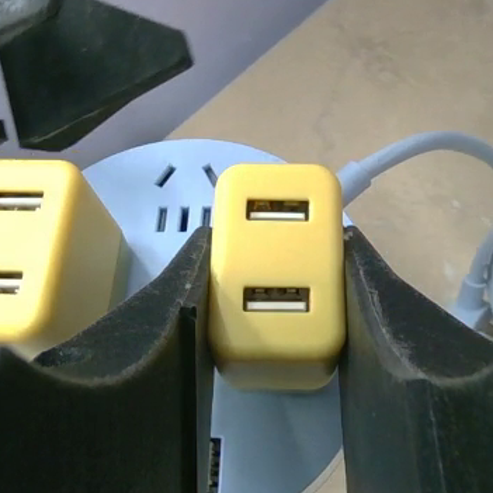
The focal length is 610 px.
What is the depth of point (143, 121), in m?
0.616
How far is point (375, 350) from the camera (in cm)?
7.6
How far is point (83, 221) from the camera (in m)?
0.133
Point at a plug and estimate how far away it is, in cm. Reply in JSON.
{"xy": [275, 287], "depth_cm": 11.3}
